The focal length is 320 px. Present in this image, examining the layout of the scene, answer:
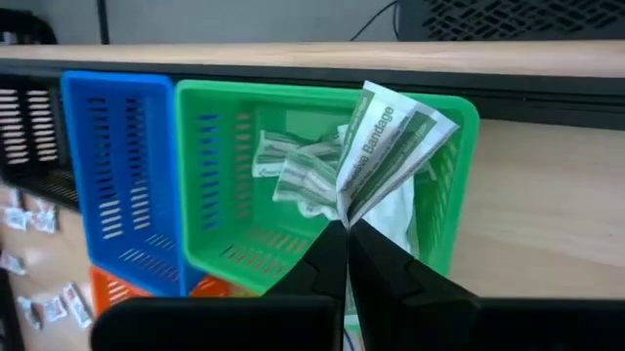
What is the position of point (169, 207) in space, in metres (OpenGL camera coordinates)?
(-0.127, -0.027, -0.281)

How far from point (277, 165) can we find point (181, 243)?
0.256ft

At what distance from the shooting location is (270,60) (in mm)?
203

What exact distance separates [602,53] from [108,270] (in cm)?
34.2

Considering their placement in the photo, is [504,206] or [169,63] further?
[169,63]

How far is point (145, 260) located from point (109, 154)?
9.1 cm

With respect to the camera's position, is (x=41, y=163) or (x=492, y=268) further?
(x=41, y=163)

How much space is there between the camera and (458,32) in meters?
0.388

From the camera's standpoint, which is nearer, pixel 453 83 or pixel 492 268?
pixel 453 83

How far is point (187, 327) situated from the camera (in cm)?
3.6

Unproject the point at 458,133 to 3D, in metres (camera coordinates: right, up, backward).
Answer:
(0.055, 0.016, -0.118)

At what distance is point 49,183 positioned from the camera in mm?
316

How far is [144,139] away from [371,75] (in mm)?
208

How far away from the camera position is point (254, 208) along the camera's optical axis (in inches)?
9.24

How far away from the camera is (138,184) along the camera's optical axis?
27.6 centimetres

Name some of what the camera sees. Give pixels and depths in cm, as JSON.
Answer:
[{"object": "green plastic slotted basket", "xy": [225, 155], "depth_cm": 20.7}, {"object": "pale grey-green wrapped bandage strip", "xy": [385, 146], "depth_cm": 10.2}]

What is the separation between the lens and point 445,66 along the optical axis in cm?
16.1

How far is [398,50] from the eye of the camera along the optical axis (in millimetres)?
173
